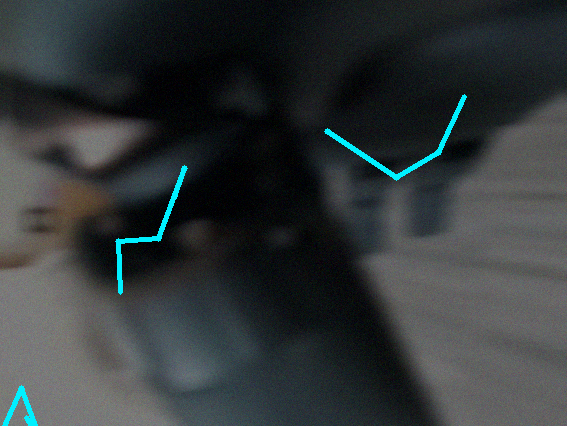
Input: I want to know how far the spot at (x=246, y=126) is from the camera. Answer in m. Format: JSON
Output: {"answer_m": 0.069}
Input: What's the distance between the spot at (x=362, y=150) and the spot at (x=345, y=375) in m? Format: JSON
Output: {"answer_m": 0.047}
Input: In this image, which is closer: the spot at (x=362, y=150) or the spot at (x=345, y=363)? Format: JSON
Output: {"answer": "spot at (x=345, y=363)"}
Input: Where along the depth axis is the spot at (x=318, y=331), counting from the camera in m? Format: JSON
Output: {"answer_m": 0.068}
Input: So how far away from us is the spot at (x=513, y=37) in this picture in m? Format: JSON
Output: {"answer_m": 0.067}
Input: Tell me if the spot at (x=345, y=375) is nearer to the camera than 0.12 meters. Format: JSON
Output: {"answer": true}
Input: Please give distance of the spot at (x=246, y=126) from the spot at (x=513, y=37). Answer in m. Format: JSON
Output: {"answer_m": 0.042}
